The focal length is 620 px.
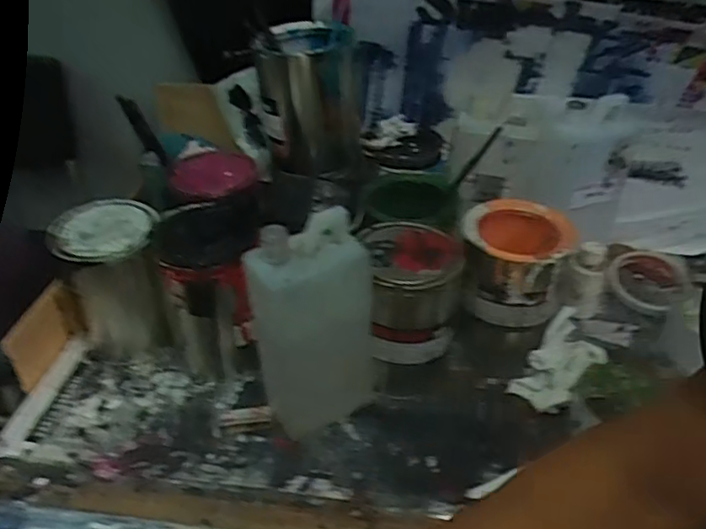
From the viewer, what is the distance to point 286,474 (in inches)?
22.31

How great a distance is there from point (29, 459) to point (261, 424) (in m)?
0.219

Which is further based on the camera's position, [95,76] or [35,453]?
[95,76]

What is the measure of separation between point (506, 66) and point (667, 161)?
0.237m

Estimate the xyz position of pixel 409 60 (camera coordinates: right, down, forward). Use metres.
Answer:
(0.068, -0.243, 0.734)

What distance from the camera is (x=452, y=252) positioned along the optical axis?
1.931 feet

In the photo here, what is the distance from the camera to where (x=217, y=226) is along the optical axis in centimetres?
61.6

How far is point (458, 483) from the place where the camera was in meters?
0.553

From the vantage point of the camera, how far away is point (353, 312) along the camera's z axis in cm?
54.3

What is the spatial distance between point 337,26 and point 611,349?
1.549 ft

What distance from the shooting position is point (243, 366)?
665mm

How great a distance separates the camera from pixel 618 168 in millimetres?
711

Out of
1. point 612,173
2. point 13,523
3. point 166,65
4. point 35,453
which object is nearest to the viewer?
point 13,523

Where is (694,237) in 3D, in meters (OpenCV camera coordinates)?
(0.445, -0.035, 0.805)

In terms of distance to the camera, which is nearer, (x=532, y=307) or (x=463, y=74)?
(x=532, y=307)

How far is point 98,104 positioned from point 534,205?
69.9 cm

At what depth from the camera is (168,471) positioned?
0.570 metres

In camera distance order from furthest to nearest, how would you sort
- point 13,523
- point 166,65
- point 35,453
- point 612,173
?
point 166,65, point 612,173, point 35,453, point 13,523

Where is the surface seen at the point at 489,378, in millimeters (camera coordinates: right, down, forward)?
(143, 119, 645)

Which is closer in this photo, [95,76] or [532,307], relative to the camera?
[532,307]

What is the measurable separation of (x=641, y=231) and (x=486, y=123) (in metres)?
0.277

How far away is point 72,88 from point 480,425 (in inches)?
31.16

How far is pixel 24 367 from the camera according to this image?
0.650 metres
